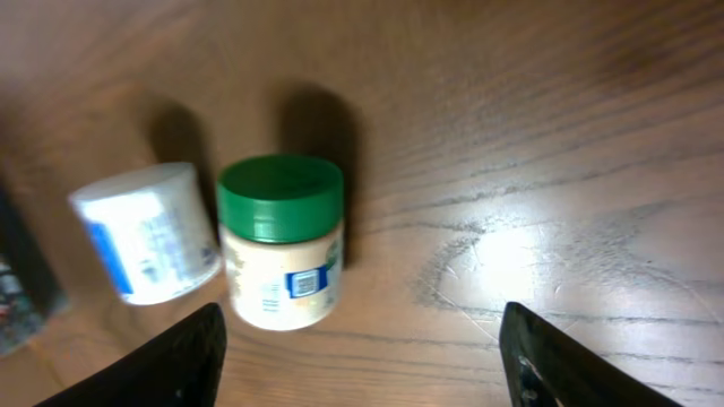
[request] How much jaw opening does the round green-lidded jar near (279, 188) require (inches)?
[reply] 2.5 inches.
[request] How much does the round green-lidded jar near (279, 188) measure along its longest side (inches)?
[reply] 3.8 inches.
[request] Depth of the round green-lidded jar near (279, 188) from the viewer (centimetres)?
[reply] 18.0 centimetres.
